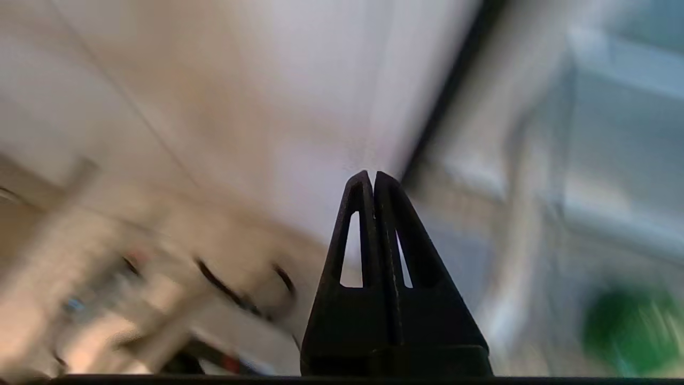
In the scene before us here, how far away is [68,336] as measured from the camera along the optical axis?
3.269 ft

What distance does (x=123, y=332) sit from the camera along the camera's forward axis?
39.71 inches

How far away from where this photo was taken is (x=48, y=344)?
0.984 m

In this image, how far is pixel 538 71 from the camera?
312 millimetres

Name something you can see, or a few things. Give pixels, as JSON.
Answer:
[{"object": "green bell pepper", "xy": [630, 326]}]

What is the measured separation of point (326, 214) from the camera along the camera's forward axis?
824mm

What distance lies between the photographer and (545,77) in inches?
12.46
